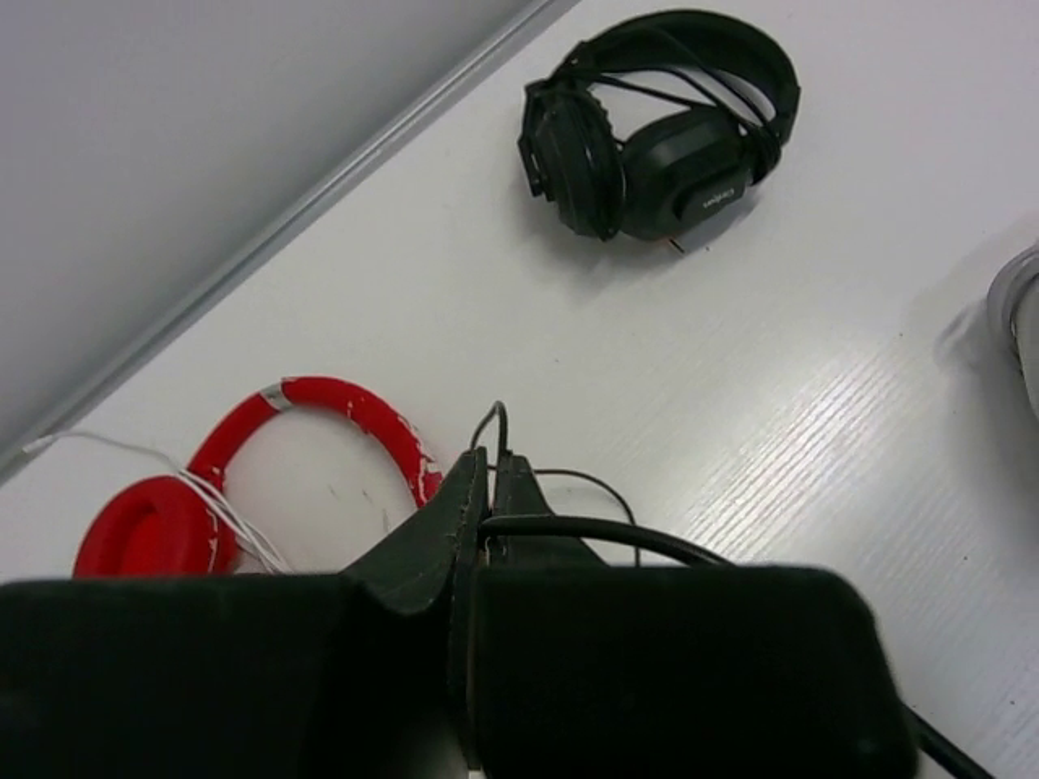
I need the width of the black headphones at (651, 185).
19.1 cm

